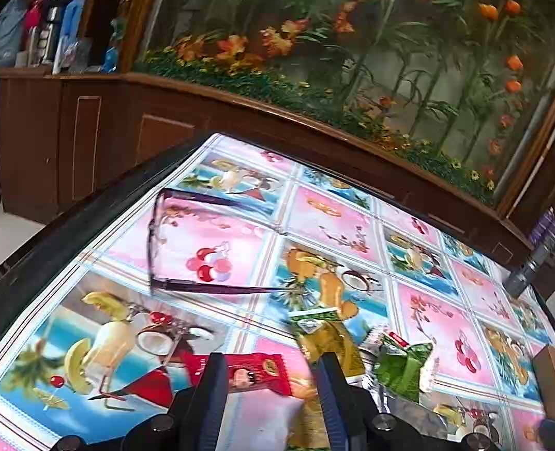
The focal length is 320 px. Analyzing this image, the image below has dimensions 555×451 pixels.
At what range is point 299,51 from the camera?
1.10 metres

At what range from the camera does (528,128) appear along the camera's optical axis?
1136 millimetres

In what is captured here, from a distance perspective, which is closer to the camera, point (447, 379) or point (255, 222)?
point (447, 379)

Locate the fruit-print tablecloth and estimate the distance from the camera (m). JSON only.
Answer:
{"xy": [223, 251], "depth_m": 0.299}

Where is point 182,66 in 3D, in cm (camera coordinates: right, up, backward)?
(-36.5, 64.6, -111.6)

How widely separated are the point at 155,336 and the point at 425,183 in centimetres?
129.7

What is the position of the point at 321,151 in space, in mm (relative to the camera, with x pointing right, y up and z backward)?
(172, 292, -1220)

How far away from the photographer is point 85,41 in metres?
0.97

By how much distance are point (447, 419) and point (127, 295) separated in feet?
0.93

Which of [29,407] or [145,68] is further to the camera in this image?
[145,68]

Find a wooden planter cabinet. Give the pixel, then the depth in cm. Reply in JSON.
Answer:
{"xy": [223, 117], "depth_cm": 116.5}

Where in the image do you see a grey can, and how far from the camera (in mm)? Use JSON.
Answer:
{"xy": [528, 267], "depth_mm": 471}

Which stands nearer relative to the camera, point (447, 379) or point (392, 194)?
point (447, 379)

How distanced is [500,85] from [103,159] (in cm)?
179.4

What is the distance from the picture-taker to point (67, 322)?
0.17 metres

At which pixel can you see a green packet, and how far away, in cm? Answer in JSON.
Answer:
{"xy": [404, 370], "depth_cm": 19.9}

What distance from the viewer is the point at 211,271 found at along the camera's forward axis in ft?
0.89

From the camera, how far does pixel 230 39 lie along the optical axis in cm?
107.0

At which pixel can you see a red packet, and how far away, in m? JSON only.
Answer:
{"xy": [259, 375], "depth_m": 0.178}

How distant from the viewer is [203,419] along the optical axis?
0.07 m

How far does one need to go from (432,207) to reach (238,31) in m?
1.08

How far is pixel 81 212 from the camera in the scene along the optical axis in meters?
0.27

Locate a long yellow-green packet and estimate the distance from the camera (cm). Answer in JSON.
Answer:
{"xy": [321, 339], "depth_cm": 21.9}
